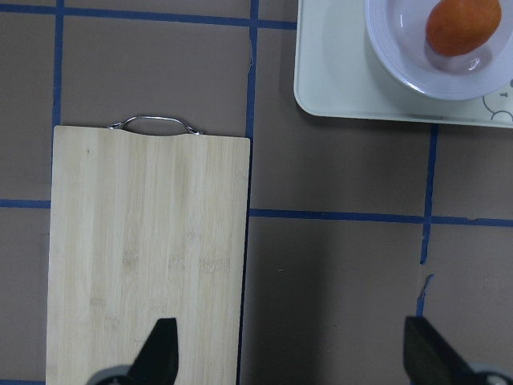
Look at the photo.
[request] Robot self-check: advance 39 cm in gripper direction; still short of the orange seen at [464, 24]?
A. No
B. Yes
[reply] A.
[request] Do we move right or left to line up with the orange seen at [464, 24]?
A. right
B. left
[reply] A.
